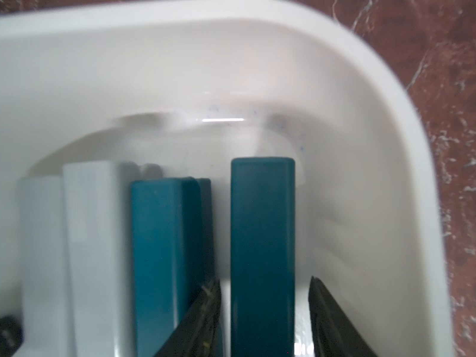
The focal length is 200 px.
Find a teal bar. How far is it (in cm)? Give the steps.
Location: (267, 320)
Edge pixels: (231, 257), (294, 257)
Apparent size = 294 − 231 = 63 px
Physical size ≈ 2.6 cm
Depth = focal length × physical size / apparent size = 200 × 2.6 / 63 = 8.3 cm
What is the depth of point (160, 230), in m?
0.083
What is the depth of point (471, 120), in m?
0.109
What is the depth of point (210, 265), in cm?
10.6
